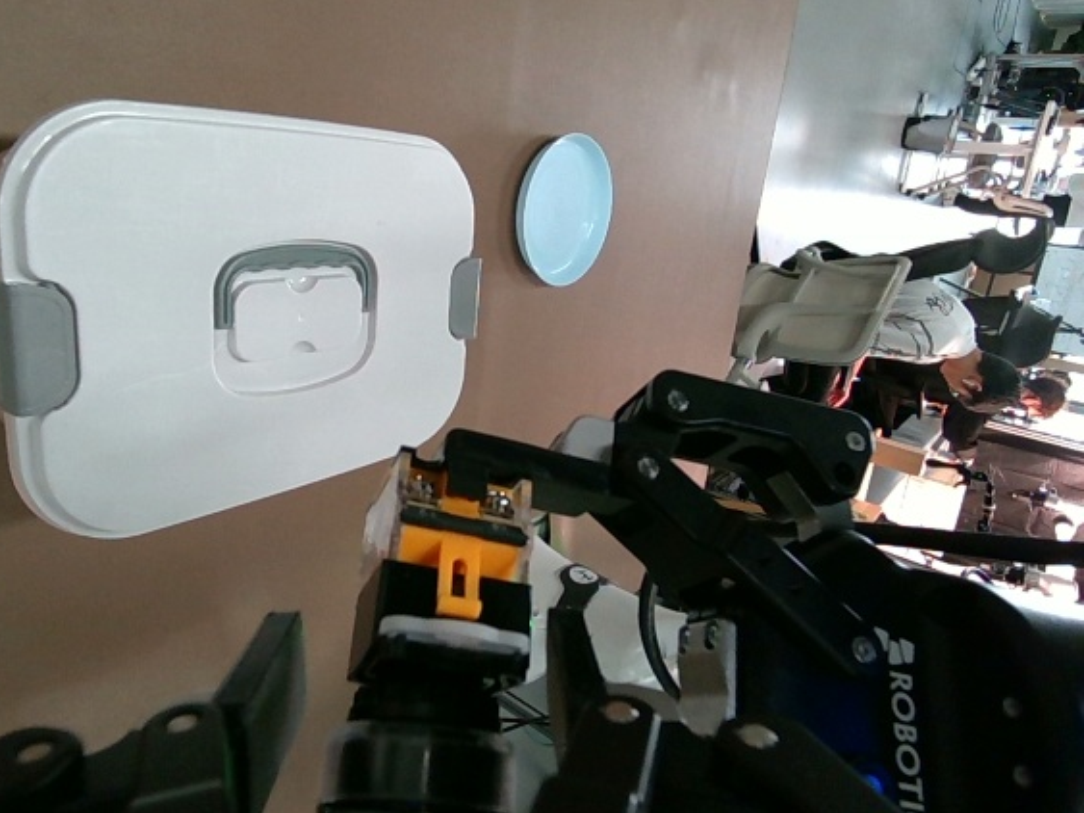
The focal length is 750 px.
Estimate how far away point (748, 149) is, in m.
1.33
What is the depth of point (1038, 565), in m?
0.20
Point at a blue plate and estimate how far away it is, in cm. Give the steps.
Position in the image: (565, 212)
Edges: (564, 135), (564, 284)
Apparent span = 284 - 135 = 149 px
True span ≈ 18.4 cm
Distance from the camera = focal length × true span / apparent span = 750 × 18.4 / 149 = 92.6 cm
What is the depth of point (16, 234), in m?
0.35
